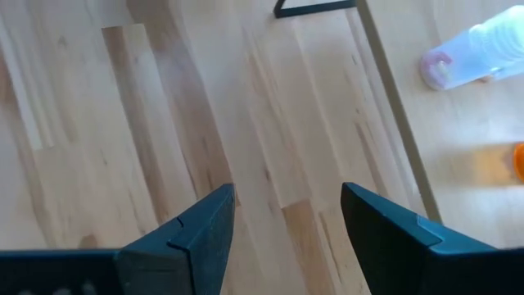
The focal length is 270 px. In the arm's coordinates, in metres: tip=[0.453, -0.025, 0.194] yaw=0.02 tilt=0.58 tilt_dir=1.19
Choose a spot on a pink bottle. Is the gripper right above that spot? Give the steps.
Pink bottle: at (480, 56)
Going straight down, the gripper lands at: (233, 193)
Offset right in the image ≈ 0.135 m
Offset up in the image ≈ 0.085 m
Image right, in the arm's axes = (cos(yaw), sin(yaw)) = (cos(0.02), sin(0.02)) = (1.000, 0.020)
Image up, in the arm's axes = (-sin(yaw), cos(yaw)) = (-0.020, 1.000)
Move = offset right * image right + offset up * image up = 0.135 * (1.000, 0.020) + 0.085 * (-0.020, 1.000) = (0.133, 0.088) m
Goal = tip + move = (0.453, -0.025) + (0.133, 0.088) = (0.586, 0.063) m
Distance to move = sqrt(0.133^2 + 0.088^2) = 0.159 m
Lined up (within 0.02 m)? 0.159 >= 0.02, so no
